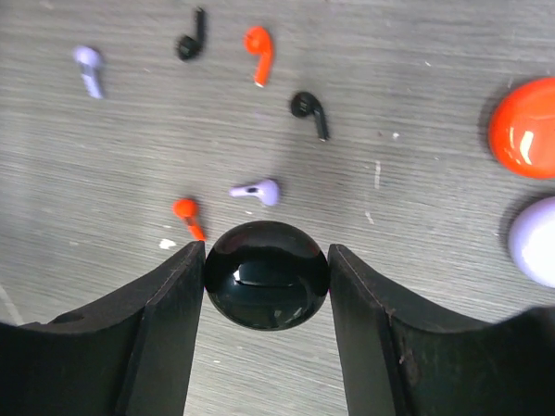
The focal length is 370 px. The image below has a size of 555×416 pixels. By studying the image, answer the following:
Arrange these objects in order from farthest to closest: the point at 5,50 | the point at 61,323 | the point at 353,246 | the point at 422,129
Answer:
1. the point at 5,50
2. the point at 353,246
3. the point at 422,129
4. the point at 61,323

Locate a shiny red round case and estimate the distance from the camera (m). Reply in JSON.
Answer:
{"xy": [534, 128], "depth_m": 0.178}

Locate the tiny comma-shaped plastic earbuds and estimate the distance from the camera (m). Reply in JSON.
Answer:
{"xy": [260, 51], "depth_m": 0.213}

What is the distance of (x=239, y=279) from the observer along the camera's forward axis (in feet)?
0.424

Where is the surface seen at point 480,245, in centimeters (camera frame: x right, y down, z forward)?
(11.8, 2.2, 21.3)

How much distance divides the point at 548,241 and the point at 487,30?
114 mm

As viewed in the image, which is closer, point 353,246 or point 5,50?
point 353,246

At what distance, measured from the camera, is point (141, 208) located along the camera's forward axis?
261 mm

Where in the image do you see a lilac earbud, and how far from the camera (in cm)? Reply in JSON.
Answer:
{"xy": [256, 192], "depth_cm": 22.3}

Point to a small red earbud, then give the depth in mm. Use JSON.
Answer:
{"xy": [188, 215], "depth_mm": 240}

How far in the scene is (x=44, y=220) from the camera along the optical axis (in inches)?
11.19

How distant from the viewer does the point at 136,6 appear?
232mm

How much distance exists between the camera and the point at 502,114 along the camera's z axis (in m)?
0.184

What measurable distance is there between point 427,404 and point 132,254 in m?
0.249

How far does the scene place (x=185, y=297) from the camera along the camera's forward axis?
11.5 cm

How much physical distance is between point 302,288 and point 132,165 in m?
0.178

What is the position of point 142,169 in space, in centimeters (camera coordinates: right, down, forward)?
(-9.5, -2.7, 25.5)

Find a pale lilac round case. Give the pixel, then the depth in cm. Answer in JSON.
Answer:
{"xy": [546, 242], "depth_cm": 18.7}

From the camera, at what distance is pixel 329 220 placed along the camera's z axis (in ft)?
0.757

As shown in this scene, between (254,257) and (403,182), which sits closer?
(254,257)

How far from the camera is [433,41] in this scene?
0.648ft

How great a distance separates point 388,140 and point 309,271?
0.115 m

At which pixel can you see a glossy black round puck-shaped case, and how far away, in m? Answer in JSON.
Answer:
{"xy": [266, 274], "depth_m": 0.129}
